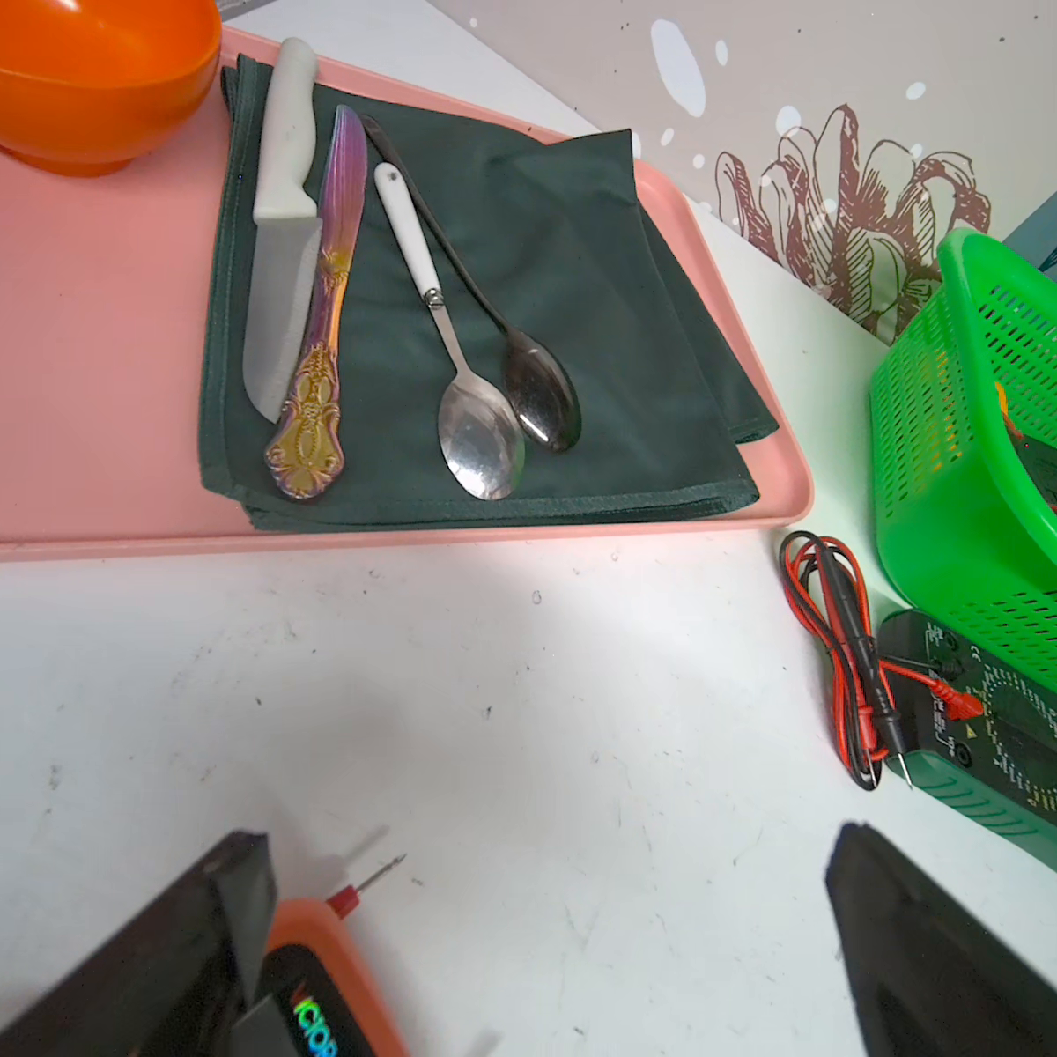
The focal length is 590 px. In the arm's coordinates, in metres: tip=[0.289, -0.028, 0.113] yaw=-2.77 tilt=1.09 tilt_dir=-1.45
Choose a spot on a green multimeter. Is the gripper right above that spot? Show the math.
Green multimeter: at (1036, 768)
Where the gripper would land: (403, 882)
Gap right in the image: about 0.281 m
Gap up in the image: about 0.045 m
Image right, in the arm's axes = (cos(yaw), sin(yaw)) = (cos(-2.77), sin(-2.77)) = (-0.932, -0.363)
Image up, in the arm's axes = (-sin(yaw), cos(yaw)) = (0.363, -0.932)
Move = gap right * image right + gap up * image up = 0.281 * (-0.932, -0.363) + 0.045 * (0.363, -0.932) = (-0.246, -0.144) m
Goal = tip + move = (0.289, -0.028) + (-0.246, -0.144) = (0.043, -0.172) m
Distance to move = sqrt((-0.246)^2 + (-0.144)^2) = 0.285 m
Lined up (within 0.02 m)? 0.285 >= 0.02, so no
